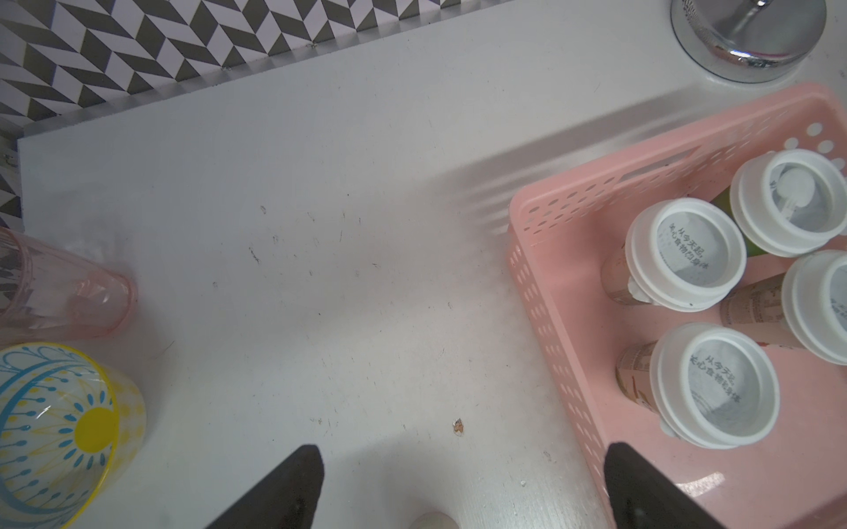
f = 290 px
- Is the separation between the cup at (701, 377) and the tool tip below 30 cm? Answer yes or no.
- Yes
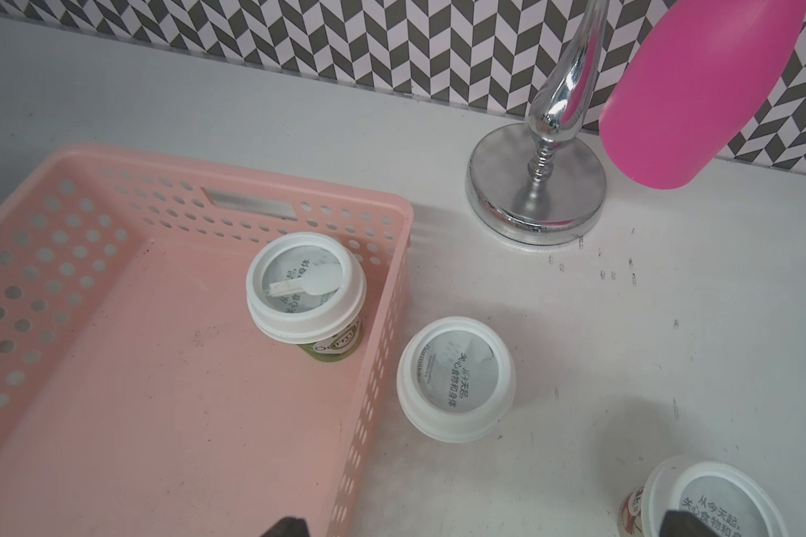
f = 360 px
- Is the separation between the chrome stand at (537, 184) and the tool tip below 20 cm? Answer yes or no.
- No
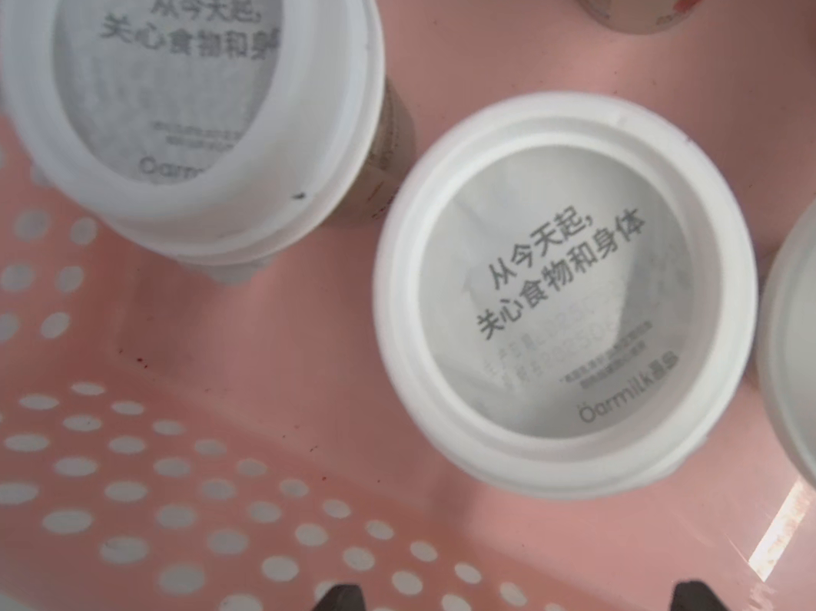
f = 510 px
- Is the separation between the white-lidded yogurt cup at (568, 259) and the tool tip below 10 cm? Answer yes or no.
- Yes
